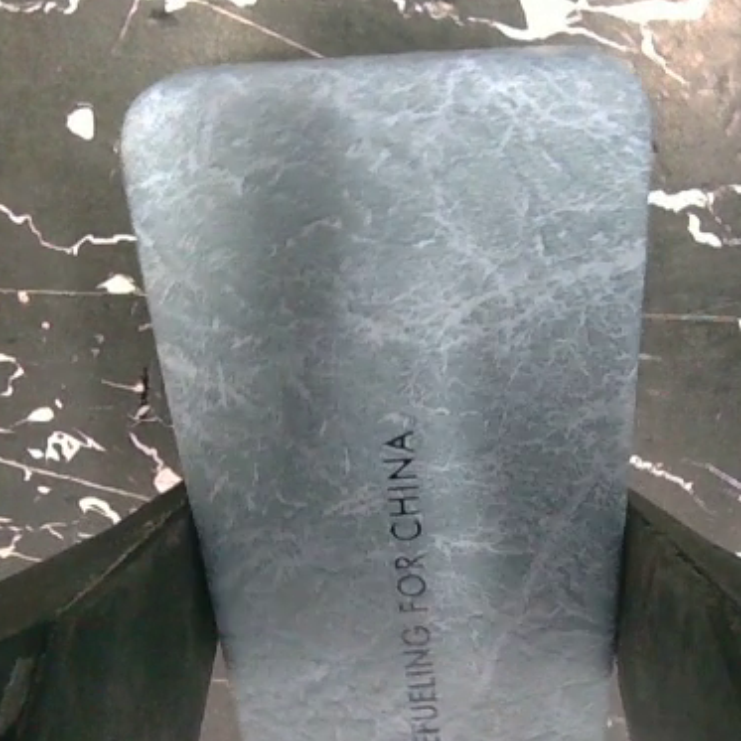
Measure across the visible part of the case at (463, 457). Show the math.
True size ≈ 6.3 cm
Edge pixels: (181, 457), (626, 457)
Size in pixels = 626 − 181 = 445 px
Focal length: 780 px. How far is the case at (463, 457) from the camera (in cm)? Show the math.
Depth = focal length × true size / size in pixels = 780 × 6.3 / 445 = 11.0 cm
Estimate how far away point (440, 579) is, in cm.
11.8
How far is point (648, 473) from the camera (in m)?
0.15
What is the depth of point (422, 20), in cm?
11.8
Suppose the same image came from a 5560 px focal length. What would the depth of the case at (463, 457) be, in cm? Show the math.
Depth = focal length × true size / size in pixels = 5560 × 6.3 / 445 = 78.7 cm
